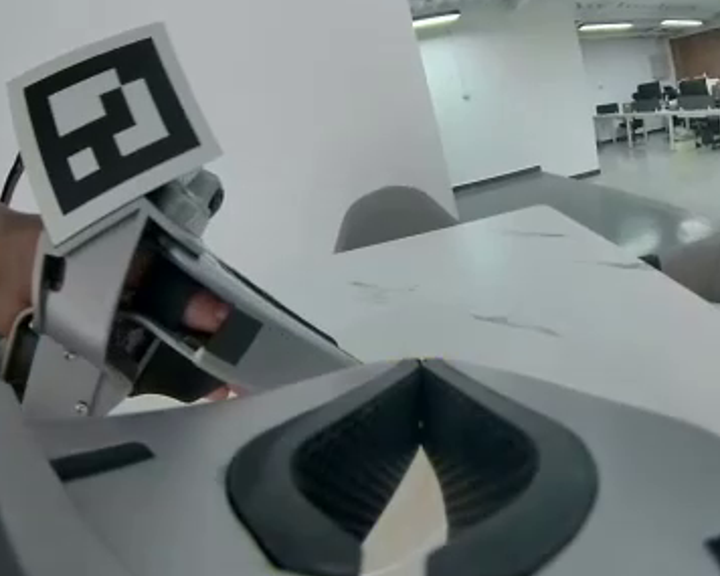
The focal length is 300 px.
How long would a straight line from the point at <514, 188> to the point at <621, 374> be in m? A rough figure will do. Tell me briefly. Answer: Straight line: 3.81 meters.
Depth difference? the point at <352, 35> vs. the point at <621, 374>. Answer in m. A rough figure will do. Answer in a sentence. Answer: I'd say 0.84 meters.
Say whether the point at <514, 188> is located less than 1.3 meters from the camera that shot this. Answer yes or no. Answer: No
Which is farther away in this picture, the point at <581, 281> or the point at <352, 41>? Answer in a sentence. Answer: The point at <352, 41> sits farther back.
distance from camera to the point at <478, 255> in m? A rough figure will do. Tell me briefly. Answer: 0.44 meters from the camera.
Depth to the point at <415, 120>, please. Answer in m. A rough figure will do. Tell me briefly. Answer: 1.18 meters from the camera.
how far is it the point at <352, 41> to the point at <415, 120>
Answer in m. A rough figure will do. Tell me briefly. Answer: Approximately 0.44 meters.
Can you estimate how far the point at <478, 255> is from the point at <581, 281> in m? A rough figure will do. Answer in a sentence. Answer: It's about 0.17 meters.
